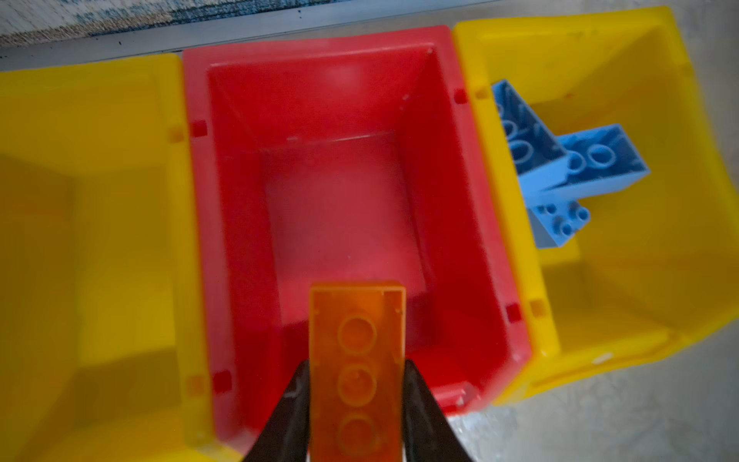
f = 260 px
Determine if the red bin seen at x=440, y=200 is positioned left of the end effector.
no
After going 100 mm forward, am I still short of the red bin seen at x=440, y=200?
no
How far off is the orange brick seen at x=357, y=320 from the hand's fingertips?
24 mm
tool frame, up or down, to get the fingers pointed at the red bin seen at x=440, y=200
up
